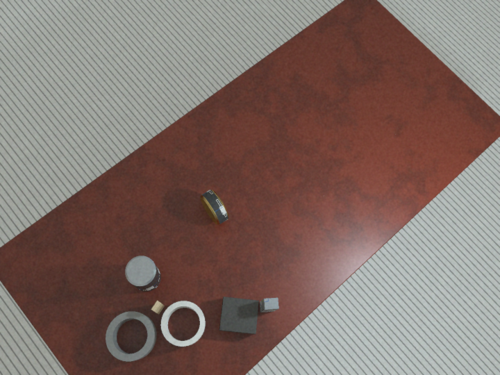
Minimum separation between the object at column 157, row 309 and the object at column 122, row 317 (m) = 0.019
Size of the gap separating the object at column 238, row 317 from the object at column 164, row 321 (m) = 0.034
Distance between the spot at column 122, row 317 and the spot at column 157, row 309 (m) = 0.087
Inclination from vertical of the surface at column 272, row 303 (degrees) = 90
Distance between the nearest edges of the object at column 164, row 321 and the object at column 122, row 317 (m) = 0.016
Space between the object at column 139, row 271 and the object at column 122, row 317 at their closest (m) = 0.050
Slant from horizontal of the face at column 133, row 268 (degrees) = 0
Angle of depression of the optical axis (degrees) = 71
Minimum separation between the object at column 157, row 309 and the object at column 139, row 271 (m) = 0.036
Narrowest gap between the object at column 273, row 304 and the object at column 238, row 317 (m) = 0.006
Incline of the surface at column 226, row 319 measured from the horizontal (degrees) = 0
